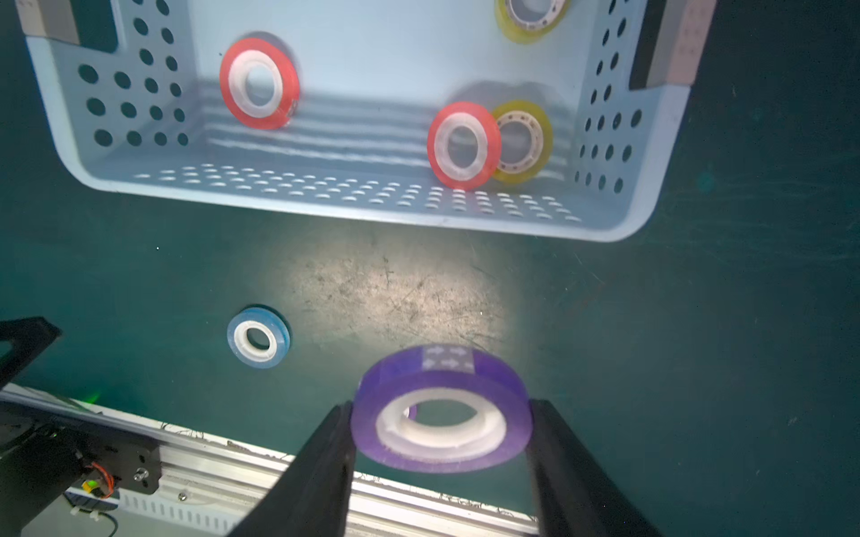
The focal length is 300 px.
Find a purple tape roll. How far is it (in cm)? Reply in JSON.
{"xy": [431, 372], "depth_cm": 7.4}
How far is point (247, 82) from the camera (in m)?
0.213
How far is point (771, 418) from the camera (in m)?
0.256
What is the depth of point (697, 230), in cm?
21.9
